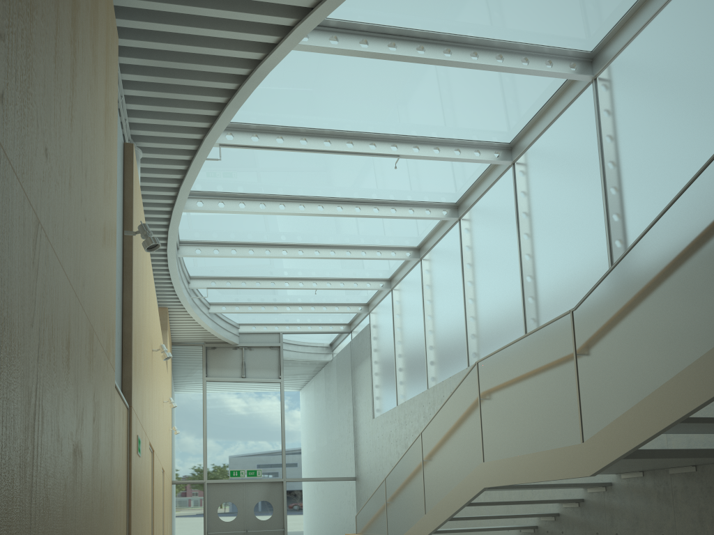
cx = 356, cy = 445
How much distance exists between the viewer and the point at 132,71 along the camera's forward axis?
539cm

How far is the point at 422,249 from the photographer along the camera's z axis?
11.3m

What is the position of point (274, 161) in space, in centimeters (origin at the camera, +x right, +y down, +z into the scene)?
(-111, -381, 795)

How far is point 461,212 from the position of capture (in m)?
9.70

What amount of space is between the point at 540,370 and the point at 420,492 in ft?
9.42

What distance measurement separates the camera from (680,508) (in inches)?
212

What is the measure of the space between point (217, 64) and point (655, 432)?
194 inches

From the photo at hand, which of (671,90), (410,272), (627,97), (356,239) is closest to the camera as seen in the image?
(671,90)

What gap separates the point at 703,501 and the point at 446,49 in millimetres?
5098

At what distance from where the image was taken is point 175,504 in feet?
47.7

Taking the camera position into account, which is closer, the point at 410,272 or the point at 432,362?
the point at 432,362

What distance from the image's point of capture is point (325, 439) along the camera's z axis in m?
15.8

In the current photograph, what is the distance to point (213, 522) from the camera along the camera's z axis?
14785 mm

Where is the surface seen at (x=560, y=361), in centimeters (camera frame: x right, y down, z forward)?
(157, -64, 455)

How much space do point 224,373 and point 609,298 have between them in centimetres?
1242

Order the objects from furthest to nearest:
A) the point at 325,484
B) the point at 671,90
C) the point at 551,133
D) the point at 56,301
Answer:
the point at 325,484, the point at 551,133, the point at 671,90, the point at 56,301

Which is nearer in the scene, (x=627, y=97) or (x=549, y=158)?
(x=627, y=97)

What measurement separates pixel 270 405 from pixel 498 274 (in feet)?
27.1

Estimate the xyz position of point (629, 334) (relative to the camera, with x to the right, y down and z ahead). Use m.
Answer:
(1.77, -0.72, 3.84)

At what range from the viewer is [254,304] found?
1394 centimetres

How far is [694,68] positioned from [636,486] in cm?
382

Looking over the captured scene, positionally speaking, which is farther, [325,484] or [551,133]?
[325,484]

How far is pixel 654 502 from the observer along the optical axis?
18.7 feet
